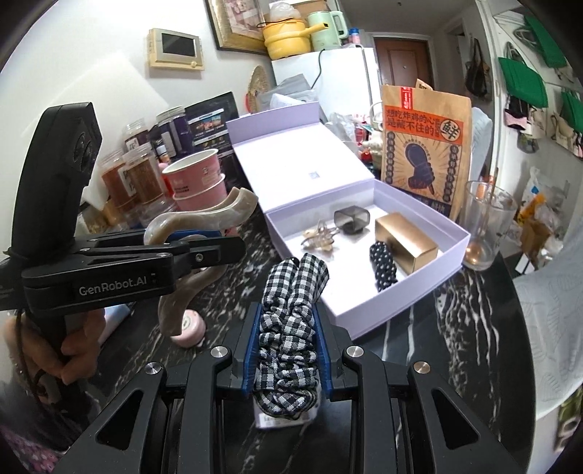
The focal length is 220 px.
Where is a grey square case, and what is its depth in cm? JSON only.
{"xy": [352, 218], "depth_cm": 33.4}
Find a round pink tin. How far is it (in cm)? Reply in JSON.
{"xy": [189, 328], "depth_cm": 24.9}
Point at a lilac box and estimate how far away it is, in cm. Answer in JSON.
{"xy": [375, 314], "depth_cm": 21.2}
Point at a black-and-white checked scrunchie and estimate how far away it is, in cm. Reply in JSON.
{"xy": [291, 321], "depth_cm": 10.2}
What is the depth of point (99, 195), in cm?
30.6
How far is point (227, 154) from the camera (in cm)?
46.6
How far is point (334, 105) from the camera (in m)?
0.909
